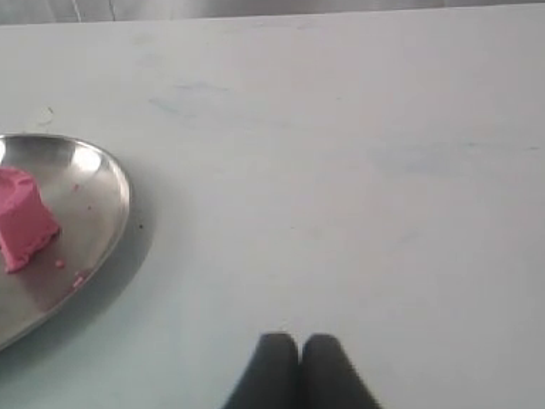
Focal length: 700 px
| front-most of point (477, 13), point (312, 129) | Point (312, 129). |
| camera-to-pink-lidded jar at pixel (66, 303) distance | Not visible. |
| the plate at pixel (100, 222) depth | 48 cm. |
